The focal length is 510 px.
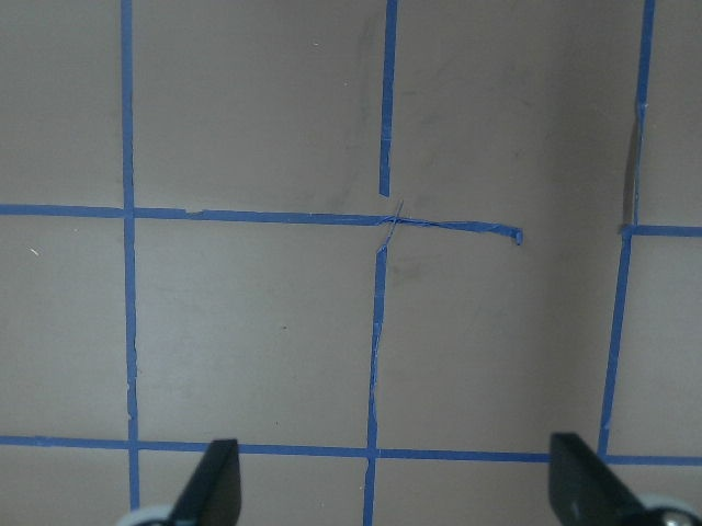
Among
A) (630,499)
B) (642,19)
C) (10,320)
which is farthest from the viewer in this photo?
(10,320)

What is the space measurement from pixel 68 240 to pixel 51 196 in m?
0.045

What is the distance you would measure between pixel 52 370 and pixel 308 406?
0.261m

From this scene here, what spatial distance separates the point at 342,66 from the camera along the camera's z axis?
1.545ft

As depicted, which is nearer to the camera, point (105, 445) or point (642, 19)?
point (642, 19)

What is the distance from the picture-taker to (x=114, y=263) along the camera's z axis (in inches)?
19.57

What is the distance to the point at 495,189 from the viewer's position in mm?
487

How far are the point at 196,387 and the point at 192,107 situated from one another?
0.274 m

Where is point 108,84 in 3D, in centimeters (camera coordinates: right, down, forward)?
(-22.8, -16.8, 47.3)

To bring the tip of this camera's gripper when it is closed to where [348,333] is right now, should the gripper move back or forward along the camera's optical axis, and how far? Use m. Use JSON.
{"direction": "forward", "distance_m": 0.347}

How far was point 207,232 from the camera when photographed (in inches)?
19.41

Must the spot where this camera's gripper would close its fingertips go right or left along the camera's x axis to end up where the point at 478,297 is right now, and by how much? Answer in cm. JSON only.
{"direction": "right", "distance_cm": 11.2}

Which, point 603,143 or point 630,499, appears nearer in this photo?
point 630,499

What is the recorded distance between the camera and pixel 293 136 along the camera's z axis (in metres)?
0.480

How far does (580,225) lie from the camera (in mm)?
492

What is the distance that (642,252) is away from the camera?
49.6cm

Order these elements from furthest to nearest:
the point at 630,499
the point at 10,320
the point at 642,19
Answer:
the point at 10,320
the point at 642,19
the point at 630,499

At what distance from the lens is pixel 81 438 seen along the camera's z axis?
523 millimetres

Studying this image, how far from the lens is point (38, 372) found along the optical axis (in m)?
0.513

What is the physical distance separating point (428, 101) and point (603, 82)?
16.4 centimetres

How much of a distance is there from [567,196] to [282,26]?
0.311m

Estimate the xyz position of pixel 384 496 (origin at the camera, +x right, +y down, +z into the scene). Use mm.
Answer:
(33, 243, 533)

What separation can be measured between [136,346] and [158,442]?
0.103 m

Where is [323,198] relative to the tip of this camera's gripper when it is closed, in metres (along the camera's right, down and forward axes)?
(-0.040, -0.121, 0.328)

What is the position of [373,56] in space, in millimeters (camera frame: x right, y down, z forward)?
(19, -193, 470)

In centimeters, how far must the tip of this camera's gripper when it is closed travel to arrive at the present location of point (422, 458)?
39.8

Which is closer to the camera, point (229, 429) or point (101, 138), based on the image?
point (101, 138)
